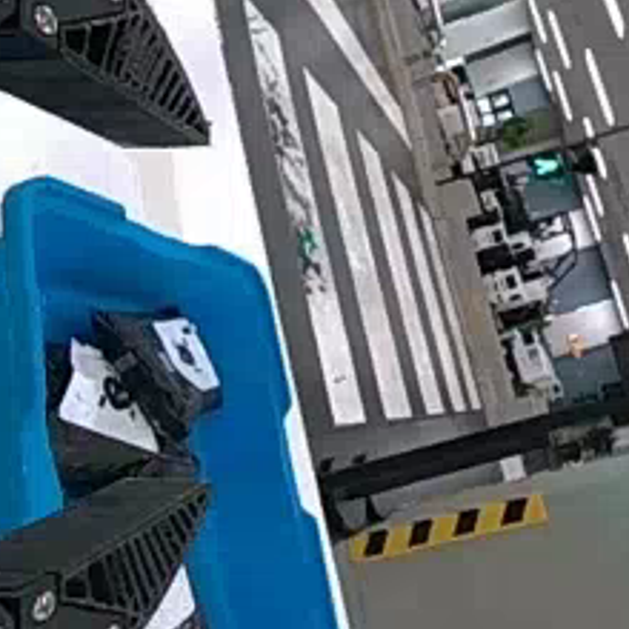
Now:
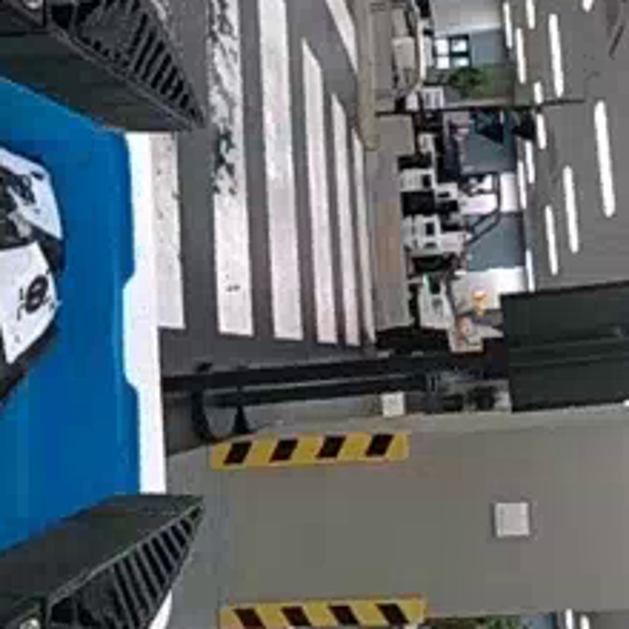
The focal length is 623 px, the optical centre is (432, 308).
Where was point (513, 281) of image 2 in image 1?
[604, 316]
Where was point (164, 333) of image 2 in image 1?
hidden
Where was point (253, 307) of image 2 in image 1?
[361, 394]
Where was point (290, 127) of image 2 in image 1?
[361, 215]
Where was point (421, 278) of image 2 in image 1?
[512, 331]
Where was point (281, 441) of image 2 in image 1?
[416, 524]
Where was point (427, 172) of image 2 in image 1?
[497, 228]
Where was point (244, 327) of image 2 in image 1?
[356, 415]
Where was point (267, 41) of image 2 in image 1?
[326, 140]
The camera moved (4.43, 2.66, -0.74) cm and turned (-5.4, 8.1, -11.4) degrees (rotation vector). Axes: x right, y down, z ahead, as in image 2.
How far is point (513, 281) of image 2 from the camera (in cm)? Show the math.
Match in image 1: (604, 316)
Lens distortion: small
With the camera's turn undone = (604, 316) rotated by (5.4, -8.1, 11.4) degrees = (514, 282)
Parallax in x = 514 - 513 = 1 px, too small to triangulate
Estimated depth ≈ 880.1 cm
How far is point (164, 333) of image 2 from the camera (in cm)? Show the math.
Match in image 1: hidden, so can't triangulate
Estimated depth ≈ 218.3 cm
